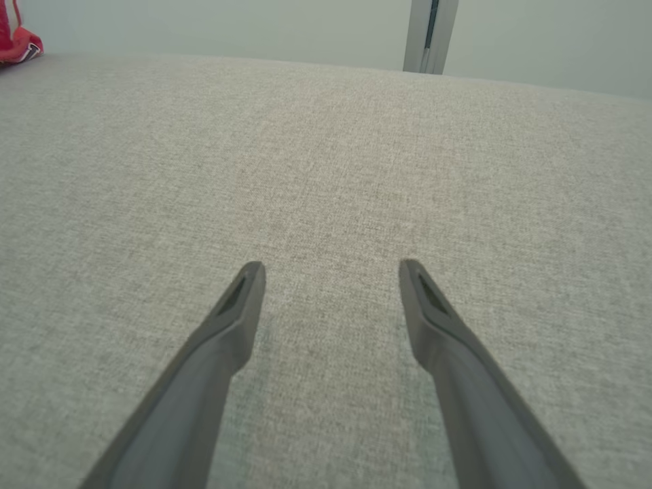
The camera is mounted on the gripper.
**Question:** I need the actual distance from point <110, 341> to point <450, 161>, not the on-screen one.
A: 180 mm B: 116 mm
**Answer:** A: 180 mm

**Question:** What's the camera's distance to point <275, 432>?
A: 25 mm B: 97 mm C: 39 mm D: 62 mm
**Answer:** B: 97 mm

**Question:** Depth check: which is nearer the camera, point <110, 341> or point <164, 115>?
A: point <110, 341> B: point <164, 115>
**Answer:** A: point <110, 341>

